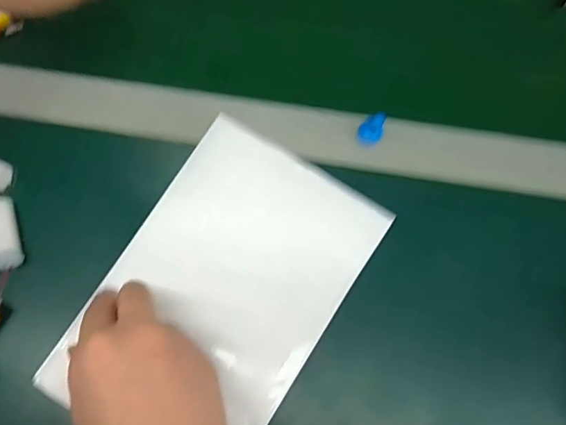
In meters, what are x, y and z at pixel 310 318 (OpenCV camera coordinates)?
(0.017, 0.077, 0.342)

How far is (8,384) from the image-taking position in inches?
14.33

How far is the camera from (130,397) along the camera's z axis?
232 mm

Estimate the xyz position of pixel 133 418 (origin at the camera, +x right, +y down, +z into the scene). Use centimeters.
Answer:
(-7.6, 10.5, 22.9)

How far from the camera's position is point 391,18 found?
54.6 centimetres

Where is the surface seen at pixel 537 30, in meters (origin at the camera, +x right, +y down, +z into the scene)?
(0.218, -0.154, 0.489)

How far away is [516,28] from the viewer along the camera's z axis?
0.498m

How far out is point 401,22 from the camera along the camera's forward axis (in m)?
0.544

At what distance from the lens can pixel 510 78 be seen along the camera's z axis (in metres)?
0.507

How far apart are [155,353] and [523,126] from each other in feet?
1.356

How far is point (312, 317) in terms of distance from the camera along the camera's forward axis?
1.124 feet

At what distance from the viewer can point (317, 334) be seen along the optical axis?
0.340 m

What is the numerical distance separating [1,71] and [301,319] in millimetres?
287

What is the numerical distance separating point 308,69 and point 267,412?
1.370 feet

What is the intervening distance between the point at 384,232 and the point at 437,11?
27.3 cm

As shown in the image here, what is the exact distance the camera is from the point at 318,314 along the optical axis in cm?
34.5
